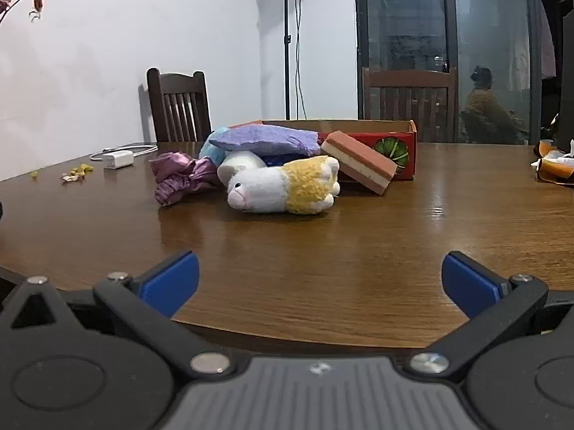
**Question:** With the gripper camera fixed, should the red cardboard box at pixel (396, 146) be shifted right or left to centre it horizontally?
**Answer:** left

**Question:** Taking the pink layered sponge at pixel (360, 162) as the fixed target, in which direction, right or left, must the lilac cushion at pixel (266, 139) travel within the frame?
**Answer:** right

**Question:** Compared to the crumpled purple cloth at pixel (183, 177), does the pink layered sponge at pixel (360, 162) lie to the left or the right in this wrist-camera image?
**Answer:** right

